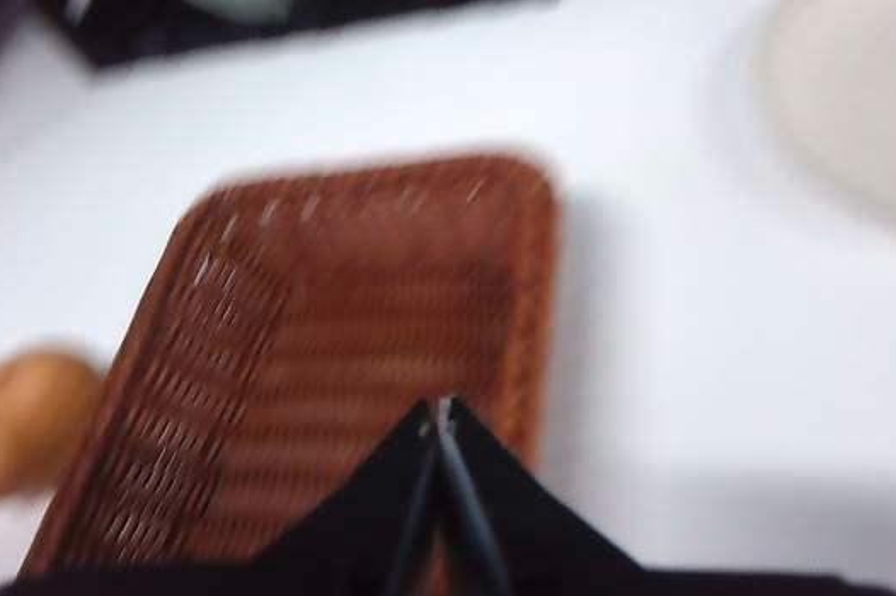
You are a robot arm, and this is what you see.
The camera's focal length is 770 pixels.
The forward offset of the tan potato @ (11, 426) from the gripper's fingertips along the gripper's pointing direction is 0.20 m.
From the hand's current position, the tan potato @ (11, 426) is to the left.
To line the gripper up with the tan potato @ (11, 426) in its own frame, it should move 0.20 m to the left and 0.12 m down.
